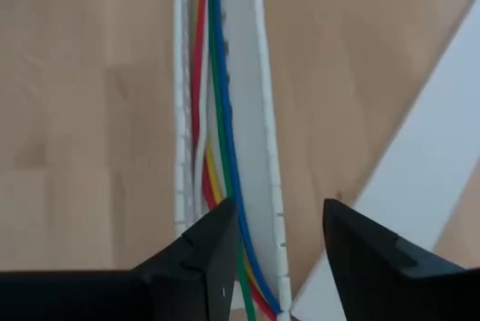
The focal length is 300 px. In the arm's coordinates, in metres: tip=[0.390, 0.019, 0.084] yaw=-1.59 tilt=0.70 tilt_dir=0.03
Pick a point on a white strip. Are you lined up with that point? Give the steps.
White strip: at (408, 197)
Going straight down, the gripper lands at: (271, 234)
Error right in the picture ≈ 0.091 m
Error up in the picture ≈ 0.024 m
Picture right, in the arm's axes = (cos(yaw), sin(yaw)) = (cos(-1.59), sin(-1.59)) = (-0.019, -1.000)
Picture up, in the arm's axes = (-sin(yaw), cos(yaw)) = (1.000, -0.019)
Move = error right × picture right + error up × picture up = 0.091 × (-0.019, -1.000) + 0.024 × (1.000, -0.019) = (0.022, -0.091) m
Target = tip + move = (0.390, 0.019) + (0.022, -0.091) = (0.412, -0.072) m
Distance to move = √(0.022² + (-0.091)²) = 0.094 m
Lined up (within 0.02 m)? 0.094 ≥ 0.02, so no
